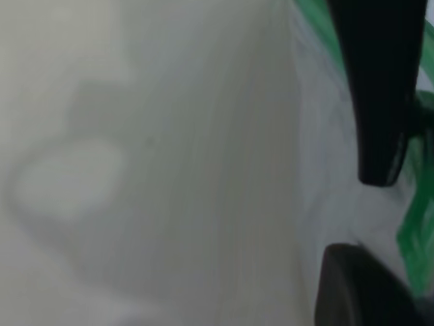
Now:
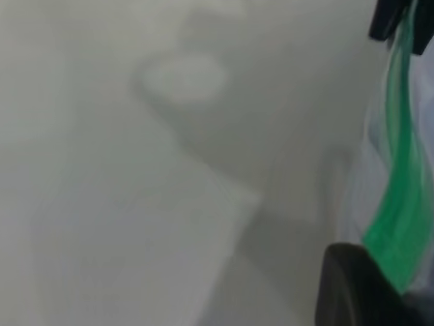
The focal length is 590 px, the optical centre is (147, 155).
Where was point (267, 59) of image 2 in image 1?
[122, 164]
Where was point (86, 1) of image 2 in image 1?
out of view
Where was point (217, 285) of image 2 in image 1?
out of view
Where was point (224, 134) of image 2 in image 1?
[90, 286]
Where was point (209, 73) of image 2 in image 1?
[53, 203]
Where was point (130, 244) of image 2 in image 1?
out of view
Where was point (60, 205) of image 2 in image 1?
out of view
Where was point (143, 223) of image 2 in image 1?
out of view
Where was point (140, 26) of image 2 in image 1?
out of view
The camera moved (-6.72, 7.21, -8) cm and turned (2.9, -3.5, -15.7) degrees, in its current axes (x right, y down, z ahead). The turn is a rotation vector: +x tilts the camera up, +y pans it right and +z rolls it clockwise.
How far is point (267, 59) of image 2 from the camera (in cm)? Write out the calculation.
Match in image 1: (122, 164)
Lens distortion: small
Without the rotation = (122, 164) rotated by (-2.9, 3.5, 15.7) degrees = (152, 191)
Shift in y = 191 - 59 = 132 px
Pixels from centre = 191 - 155 = 36 px
Depth = (focal length × move down - pixels from centre × move ahead) / shift = (590 × 7.21 - 36 × (-8)) / 132 = (4253.9 - (-288)) / 132 = 4541.9 / 132 = 34.4 cm
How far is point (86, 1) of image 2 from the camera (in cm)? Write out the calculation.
Match in image 1: out of view, so can't triangulate
Estimated depth ≈ 36.3 cm
